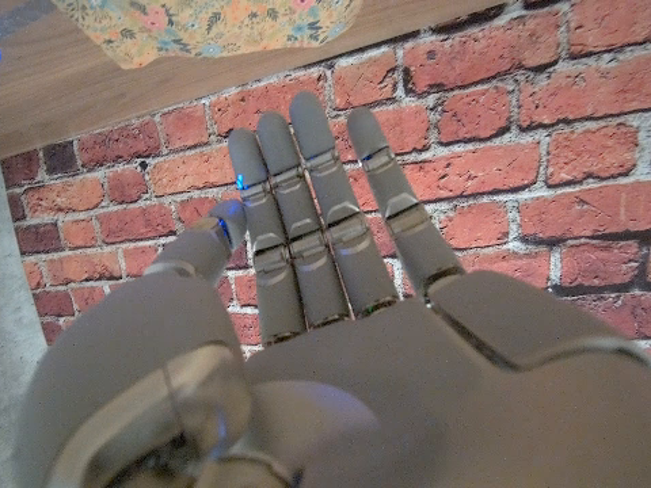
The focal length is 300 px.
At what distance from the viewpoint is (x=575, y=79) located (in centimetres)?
41.3

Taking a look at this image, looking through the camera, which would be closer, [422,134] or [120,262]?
[422,134]

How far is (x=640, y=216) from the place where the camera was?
0.430m

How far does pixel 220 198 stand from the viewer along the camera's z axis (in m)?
0.501

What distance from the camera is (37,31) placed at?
0.792 feet

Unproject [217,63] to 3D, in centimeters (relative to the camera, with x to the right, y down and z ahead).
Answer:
(-13.9, -21.3, 37.6)

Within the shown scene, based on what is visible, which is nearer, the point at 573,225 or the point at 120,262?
the point at 573,225

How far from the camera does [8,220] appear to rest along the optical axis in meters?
0.587

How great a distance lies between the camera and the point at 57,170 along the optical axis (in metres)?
0.540

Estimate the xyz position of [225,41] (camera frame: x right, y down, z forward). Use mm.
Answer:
(-90, -167, 264)

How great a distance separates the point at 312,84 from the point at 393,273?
287 millimetres

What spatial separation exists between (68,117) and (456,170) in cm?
58.7

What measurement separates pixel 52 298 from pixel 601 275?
0.979m

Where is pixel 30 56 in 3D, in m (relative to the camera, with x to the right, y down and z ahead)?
(-0.293, -0.172, 0.269)

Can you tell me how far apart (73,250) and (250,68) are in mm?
504

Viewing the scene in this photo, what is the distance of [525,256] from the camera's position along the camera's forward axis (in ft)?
1.492

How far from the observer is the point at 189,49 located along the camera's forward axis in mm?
263

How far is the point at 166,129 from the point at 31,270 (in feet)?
1.487

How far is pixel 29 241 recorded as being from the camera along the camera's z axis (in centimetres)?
57.8

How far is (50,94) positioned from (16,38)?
0.130 meters

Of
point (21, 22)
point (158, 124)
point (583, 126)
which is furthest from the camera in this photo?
point (158, 124)

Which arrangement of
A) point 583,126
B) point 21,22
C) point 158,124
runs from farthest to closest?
point 158,124 > point 583,126 > point 21,22

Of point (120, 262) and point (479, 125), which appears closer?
point (479, 125)
